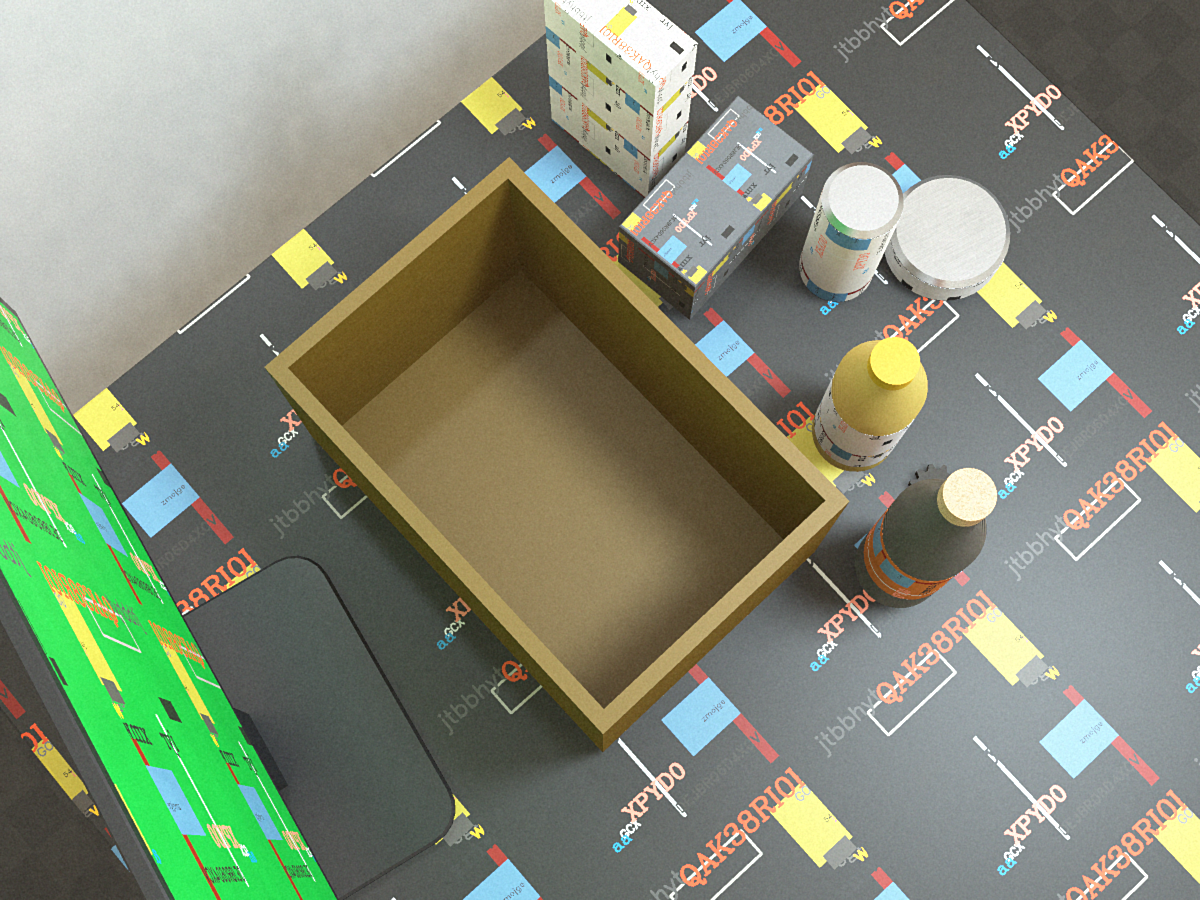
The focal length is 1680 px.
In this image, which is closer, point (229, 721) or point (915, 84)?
point (229, 721)

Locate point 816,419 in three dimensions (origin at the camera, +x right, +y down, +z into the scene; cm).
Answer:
(14.9, -2.1, 115.6)

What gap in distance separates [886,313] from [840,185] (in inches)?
5.87

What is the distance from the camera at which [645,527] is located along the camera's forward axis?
3.813ft

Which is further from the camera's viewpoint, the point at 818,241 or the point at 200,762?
the point at 818,241

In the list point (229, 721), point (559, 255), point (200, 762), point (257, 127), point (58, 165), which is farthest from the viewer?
point (257, 127)

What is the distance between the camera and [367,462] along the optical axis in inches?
39.43

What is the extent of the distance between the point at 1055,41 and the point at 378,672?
1.349 m

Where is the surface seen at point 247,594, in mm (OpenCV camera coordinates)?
(-240, 98, 1144)

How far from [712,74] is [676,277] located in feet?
0.636

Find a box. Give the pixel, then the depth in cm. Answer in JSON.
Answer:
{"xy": [621, 84], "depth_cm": 108.0}

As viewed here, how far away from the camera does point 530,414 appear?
1.181 m

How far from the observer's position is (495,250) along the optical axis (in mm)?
1133

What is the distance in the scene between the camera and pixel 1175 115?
204.9 centimetres

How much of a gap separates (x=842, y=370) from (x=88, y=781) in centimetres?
58.0

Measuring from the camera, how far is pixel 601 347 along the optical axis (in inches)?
46.43

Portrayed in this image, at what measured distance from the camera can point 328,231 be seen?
1.217 metres

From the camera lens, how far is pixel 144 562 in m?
0.994
